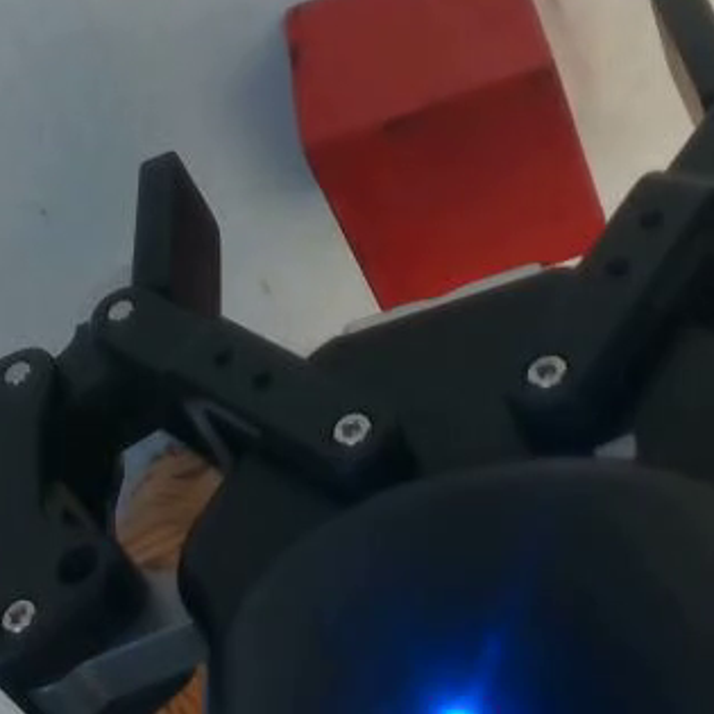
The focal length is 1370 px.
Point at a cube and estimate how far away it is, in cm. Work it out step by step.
Location: (443, 137)
Opposite edges: (308, 167), (560, 83)
Apparent size = √((560 - 308)² + (167 - 83)²) = 266 px
Physical size ≈ 4.7 cm
Distance = focal length × physical size / apparent size = 1370 × 4.7 / 266 = 24.2 cm
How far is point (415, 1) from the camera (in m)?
0.27
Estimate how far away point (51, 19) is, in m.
0.29
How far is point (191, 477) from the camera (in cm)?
35.5
